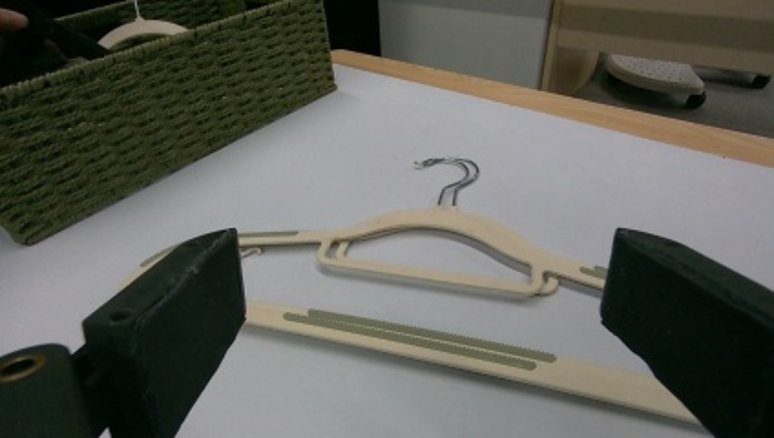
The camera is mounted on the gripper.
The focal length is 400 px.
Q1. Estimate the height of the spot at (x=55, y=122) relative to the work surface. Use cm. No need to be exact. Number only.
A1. 9

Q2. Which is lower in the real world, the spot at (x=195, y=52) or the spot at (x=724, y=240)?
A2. spot at (x=724, y=240)

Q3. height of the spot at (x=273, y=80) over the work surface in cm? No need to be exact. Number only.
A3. 5

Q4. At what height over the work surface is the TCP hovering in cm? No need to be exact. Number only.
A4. 13

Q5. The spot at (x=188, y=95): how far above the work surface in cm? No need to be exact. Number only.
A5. 7

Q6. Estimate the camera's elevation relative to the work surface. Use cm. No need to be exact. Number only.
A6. 21

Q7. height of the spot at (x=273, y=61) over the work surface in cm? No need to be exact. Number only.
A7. 7

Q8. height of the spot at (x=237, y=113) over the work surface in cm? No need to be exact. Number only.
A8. 3

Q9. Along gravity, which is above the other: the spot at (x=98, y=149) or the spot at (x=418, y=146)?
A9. spot at (x=98, y=149)

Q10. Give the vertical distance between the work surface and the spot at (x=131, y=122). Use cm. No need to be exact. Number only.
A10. 6

